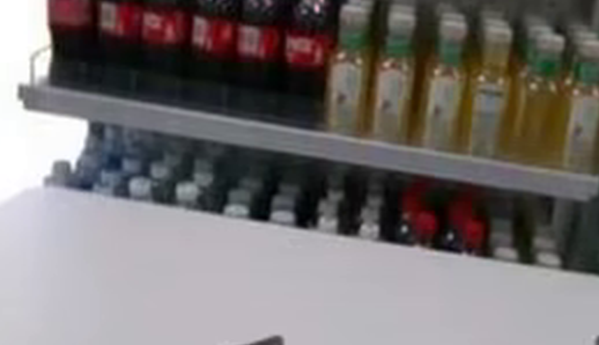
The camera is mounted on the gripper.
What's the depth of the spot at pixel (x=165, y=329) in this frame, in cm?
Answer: 48.2cm
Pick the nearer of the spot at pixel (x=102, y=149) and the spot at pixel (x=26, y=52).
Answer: the spot at pixel (x=102, y=149)
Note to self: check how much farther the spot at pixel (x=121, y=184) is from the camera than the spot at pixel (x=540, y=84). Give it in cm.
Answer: 17.6cm
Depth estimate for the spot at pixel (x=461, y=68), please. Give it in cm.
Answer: 112.2cm
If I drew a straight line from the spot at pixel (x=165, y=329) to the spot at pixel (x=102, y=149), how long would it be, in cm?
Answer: 95.8cm
